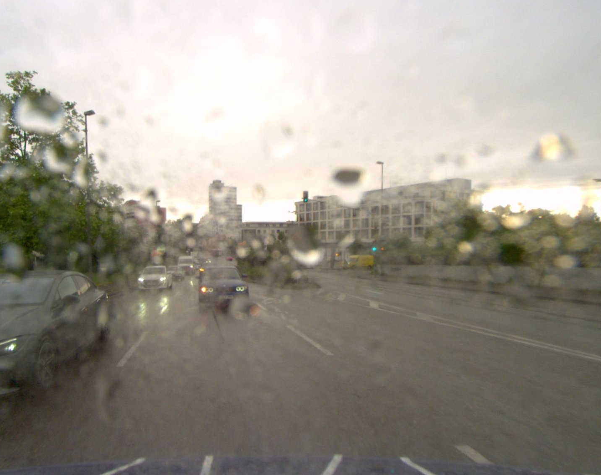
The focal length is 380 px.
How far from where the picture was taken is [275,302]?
49.2 feet

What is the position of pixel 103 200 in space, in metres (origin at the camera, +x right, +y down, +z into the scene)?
(-14.06, -2.74, 24.78)

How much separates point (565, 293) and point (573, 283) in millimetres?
481

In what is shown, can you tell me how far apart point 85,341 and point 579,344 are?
9.15 m

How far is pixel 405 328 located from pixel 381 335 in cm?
126

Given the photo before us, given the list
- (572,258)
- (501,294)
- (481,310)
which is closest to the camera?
(481,310)

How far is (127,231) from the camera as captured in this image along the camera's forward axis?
36.4 m

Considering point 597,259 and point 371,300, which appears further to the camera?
point 597,259

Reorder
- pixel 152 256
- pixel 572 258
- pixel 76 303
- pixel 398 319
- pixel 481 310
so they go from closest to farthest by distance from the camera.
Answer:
pixel 76 303, pixel 398 319, pixel 481 310, pixel 572 258, pixel 152 256

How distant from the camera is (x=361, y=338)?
27.6 ft

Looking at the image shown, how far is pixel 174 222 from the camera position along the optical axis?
67.9 metres

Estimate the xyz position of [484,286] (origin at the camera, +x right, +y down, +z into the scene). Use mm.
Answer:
(9268, 2753, 23260)

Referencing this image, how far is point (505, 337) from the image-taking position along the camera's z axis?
901 cm

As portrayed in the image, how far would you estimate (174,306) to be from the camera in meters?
13.3

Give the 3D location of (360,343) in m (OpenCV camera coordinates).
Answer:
(1.06, 2.13, 7.96)

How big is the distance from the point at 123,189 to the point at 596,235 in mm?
25982

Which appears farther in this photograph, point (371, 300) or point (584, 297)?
point (584, 297)

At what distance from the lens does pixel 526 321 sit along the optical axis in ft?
37.6

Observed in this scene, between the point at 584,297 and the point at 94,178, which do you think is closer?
the point at 584,297

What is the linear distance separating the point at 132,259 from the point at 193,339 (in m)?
30.1

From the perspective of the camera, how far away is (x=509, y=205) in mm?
78037

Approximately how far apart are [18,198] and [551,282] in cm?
3050

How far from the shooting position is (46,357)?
13.3 feet
